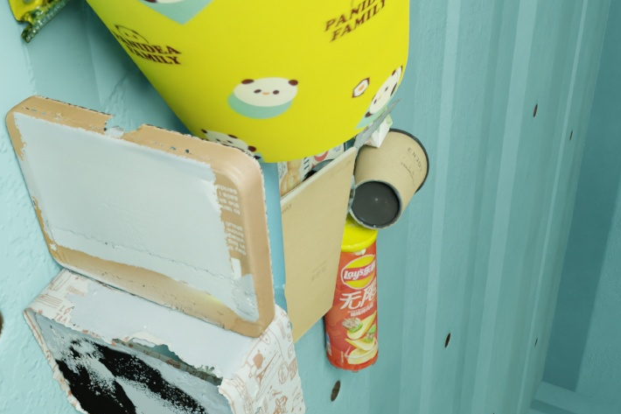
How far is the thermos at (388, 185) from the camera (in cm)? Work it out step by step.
Opposite edges: (390, 130), (389, 225)
Actual size parallel to the image plane ≈ 11.1 cm
Size in pixels = √((390 - 389)² + (225 - 130)²) = 95 px
Focal length ≈ 800 px
Depth = focal length × actual size / size in pixels = 800 × 11.1 / 95 = 93.5 cm
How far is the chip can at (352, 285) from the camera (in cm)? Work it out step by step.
Opposite edges: (350, 218), (352, 371)
Actual size parallel to the image plane ≈ 18.9 cm
Size in pixels = √((352 - 350)² + (371 - 218)²) = 153 px
Depth = focal length × actual size / size in pixels = 800 × 18.9 / 153 = 98.8 cm
